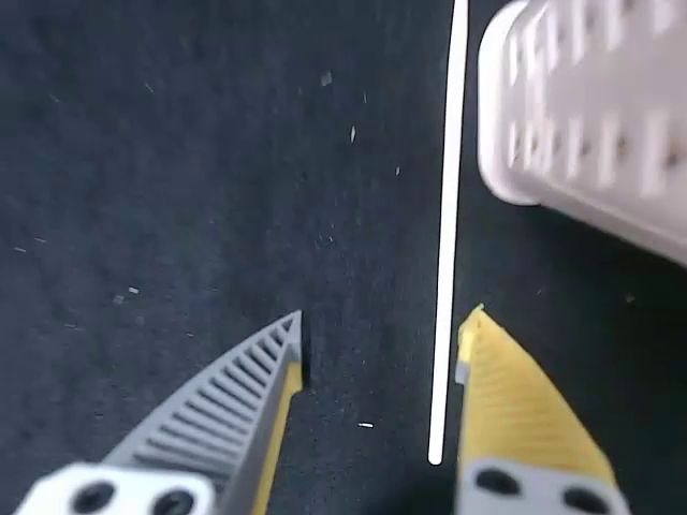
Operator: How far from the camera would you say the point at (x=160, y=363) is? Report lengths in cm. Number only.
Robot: 21.3
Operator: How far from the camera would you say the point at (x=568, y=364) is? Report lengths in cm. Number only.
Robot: 20.5
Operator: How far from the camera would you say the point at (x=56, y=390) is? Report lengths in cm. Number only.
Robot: 21.9
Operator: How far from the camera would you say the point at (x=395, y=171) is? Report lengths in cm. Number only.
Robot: 18.9
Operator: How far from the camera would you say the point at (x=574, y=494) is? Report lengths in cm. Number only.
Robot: 7.2
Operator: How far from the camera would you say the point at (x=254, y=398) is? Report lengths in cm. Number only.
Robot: 9.7
